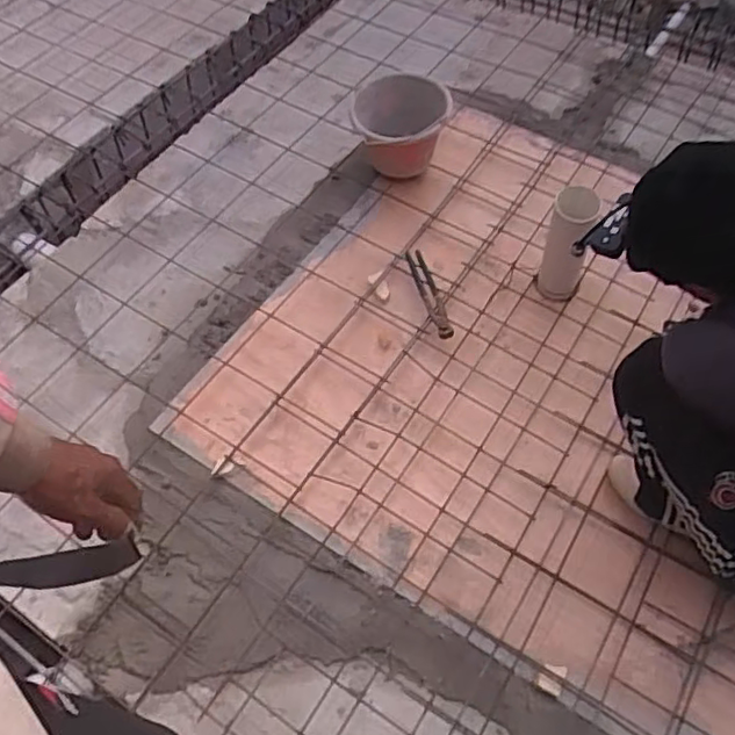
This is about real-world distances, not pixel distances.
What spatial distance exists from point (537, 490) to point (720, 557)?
34.9 centimetres

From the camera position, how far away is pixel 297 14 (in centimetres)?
230.5

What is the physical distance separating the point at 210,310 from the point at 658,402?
102.3 centimetres

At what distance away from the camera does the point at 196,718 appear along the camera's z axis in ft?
3.938

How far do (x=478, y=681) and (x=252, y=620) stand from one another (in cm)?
40.8

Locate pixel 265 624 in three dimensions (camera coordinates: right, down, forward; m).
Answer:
(-0.182, 0.457, 1.286)

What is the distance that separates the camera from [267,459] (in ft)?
4.771

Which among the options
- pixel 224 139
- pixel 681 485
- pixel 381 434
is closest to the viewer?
pixel 681 485

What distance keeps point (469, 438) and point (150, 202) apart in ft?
3.406

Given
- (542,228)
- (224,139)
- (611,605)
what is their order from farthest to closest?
(224,139) → (542,228) → (611,605)

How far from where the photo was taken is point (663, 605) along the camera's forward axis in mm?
1292

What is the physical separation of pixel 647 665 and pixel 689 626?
11.1 cm

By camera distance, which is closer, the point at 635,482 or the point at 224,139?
the point at 635,482

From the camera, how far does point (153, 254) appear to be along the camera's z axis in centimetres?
178.4

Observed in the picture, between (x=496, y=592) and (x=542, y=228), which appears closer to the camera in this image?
(x=496, y=592)

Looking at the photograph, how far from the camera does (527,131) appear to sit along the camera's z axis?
1.976 metres

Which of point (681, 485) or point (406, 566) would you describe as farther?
point (406, 566)

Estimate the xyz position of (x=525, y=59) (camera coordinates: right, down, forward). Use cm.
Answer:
(47.8, -93.1, 217.0)

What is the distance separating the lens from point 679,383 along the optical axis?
41.57 inches

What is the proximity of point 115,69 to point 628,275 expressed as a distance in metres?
1.576

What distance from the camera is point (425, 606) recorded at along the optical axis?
1292mm

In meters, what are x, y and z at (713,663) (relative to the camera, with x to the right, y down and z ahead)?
(0.594, 0.508, 1.239)

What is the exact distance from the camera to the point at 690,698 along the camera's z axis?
1205 mm
